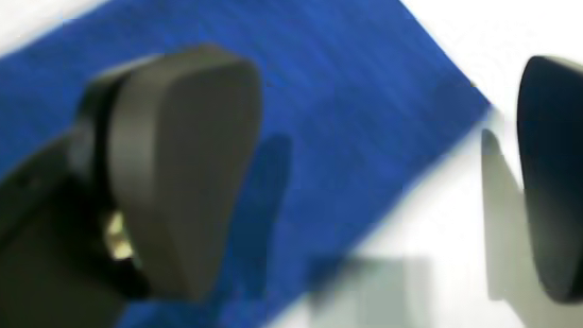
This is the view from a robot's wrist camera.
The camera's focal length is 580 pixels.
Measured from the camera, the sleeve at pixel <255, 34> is 17.2 centimeters away.
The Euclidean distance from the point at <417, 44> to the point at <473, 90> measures 2.1 centimeters.
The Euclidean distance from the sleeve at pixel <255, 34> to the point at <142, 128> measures 9.8 centimeters.
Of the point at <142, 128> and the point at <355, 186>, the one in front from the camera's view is the point at <142, 128>.
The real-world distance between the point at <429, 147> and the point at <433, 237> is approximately 2.5 centimeters.
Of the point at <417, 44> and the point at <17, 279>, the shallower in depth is the point at <17, 279>.
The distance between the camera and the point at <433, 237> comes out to 15.8 centimeters.
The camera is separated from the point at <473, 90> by 15.7 centimeters.
